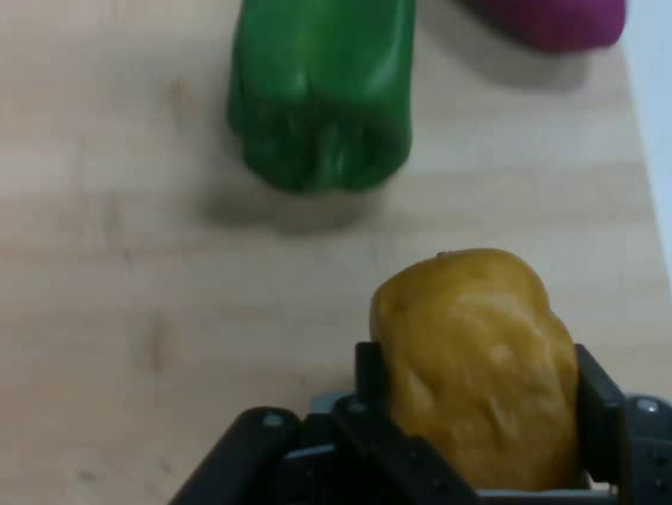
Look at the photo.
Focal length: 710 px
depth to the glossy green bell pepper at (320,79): 9.4 inches
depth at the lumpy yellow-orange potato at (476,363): 5.9 inches
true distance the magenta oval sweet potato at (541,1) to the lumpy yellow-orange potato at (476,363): 7.4 inches
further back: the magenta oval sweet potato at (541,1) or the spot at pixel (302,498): The magenta oval sweet potato at (541,1)
